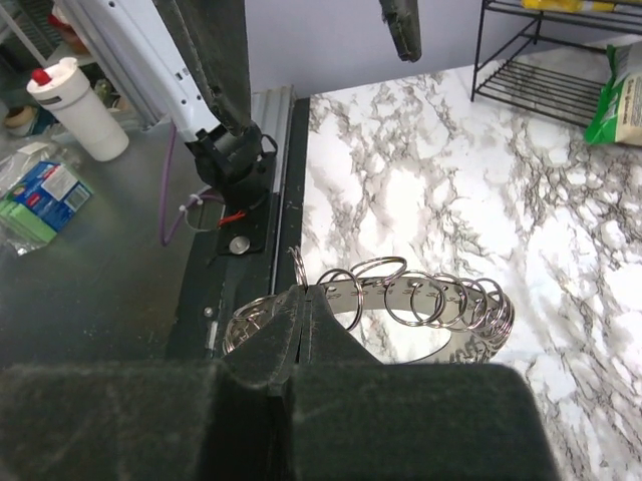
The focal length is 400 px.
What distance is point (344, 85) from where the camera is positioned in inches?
29.42

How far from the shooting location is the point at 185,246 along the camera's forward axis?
575 millimetres

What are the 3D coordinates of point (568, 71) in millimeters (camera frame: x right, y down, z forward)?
(386, -270, 614)

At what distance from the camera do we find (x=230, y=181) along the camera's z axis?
527 millimetres

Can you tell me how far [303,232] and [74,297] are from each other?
1.131ft

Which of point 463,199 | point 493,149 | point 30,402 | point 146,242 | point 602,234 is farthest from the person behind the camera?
point 146,242

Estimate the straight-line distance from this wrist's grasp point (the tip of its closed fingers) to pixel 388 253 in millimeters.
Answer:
355

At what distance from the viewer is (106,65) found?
0.702 metres

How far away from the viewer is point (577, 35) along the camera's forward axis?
25.32 inches

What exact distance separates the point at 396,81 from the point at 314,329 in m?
0.691

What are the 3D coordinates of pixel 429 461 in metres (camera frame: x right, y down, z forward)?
(0.008, 0.016, 0.028)

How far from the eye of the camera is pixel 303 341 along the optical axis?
0.299 ft

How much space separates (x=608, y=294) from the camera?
402 mm

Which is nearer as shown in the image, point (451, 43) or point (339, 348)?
point (339, 348)

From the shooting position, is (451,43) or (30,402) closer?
(30,402)

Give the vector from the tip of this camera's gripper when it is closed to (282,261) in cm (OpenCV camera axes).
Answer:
(-4.9, 0.5, 37.8)

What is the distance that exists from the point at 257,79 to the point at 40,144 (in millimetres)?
413

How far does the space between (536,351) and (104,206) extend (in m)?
0.673

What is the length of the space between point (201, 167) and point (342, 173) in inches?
8.08

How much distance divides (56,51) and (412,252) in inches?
99.56

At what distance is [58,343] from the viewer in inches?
20.47

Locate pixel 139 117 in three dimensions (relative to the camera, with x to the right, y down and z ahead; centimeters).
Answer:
(-37.1, -25.2, 78.8)

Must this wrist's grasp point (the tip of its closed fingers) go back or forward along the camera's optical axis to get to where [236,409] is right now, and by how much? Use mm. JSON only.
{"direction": "back", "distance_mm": 107}

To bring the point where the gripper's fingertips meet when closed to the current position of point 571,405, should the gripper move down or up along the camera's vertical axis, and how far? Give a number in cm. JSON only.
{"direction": "down", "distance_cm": 12.8}

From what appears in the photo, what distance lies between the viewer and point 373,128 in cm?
63.9

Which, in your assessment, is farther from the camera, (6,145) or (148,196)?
(6,145)

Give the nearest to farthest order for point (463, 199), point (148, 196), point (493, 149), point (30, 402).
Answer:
point (30, 402) < point (463, 199) < point (493, 149) < point (148, 196)
